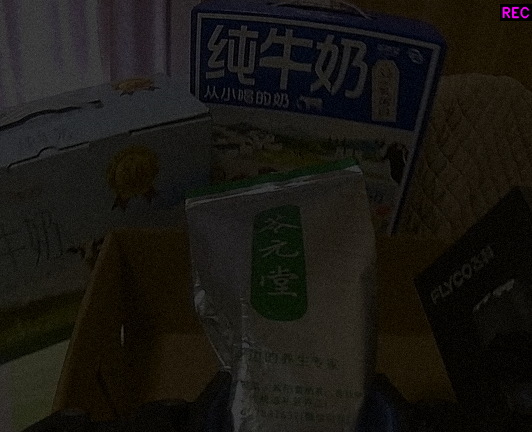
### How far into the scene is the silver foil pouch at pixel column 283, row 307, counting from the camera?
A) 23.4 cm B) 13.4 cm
B)

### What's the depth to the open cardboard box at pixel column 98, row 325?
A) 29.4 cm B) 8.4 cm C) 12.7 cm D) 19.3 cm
A)

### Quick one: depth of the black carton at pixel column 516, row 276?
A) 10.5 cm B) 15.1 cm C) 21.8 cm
B)

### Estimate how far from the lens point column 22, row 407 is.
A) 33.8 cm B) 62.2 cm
A)

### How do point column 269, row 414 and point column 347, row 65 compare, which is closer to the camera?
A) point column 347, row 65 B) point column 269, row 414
B)

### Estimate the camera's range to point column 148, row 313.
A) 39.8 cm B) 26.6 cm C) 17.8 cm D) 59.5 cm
A)

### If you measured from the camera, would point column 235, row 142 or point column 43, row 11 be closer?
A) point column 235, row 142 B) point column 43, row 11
A)

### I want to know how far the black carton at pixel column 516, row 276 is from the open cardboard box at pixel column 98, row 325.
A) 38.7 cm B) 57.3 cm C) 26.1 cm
C)

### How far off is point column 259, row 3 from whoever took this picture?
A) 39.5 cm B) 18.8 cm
A)

